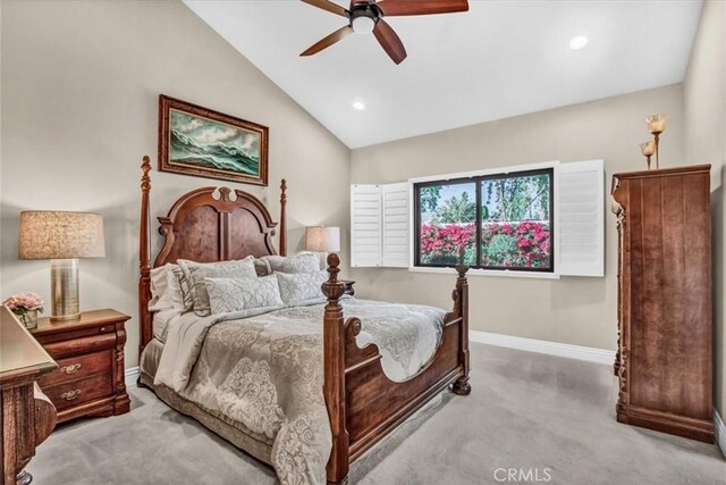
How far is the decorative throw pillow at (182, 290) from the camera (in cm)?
292.6
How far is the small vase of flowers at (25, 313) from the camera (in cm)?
234.2
